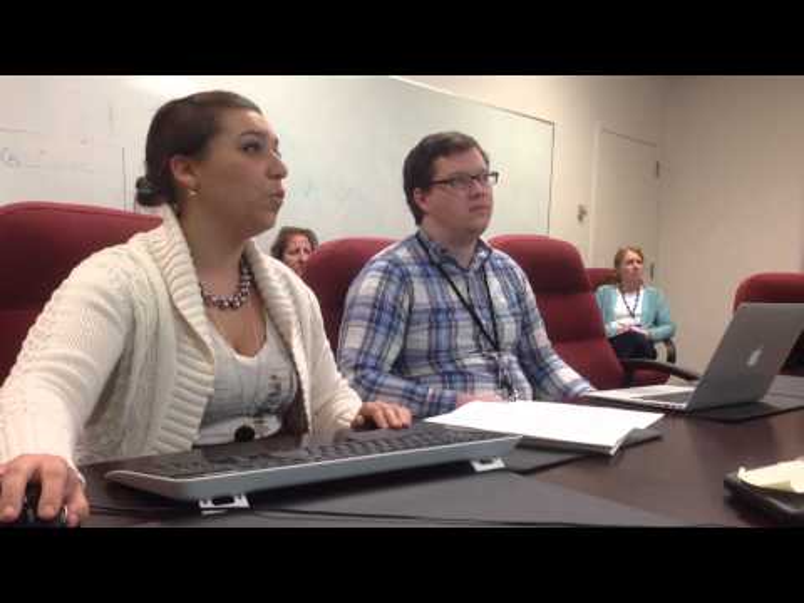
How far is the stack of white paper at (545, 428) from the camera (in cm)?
102.0
